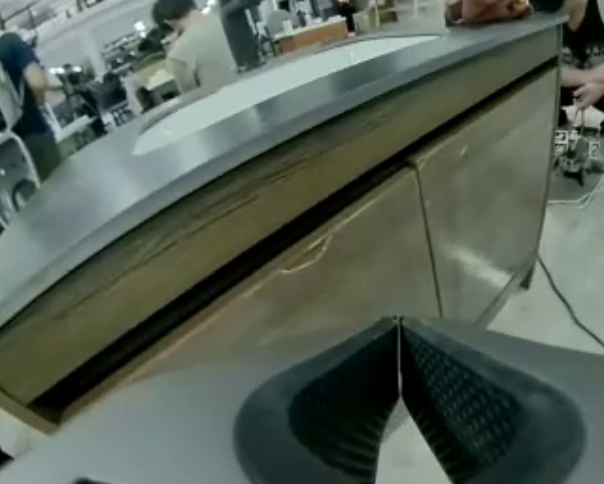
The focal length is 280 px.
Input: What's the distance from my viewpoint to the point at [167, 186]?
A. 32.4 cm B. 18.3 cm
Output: B.
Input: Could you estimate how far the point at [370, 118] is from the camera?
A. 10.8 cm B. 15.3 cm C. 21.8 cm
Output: C.
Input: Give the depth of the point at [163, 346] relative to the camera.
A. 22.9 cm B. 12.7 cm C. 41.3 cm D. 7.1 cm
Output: A.
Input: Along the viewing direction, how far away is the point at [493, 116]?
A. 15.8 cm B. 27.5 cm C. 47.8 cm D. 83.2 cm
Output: B.
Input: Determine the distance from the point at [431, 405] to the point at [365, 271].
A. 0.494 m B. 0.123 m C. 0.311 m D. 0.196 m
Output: D.
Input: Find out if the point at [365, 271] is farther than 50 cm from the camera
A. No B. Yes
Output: A.
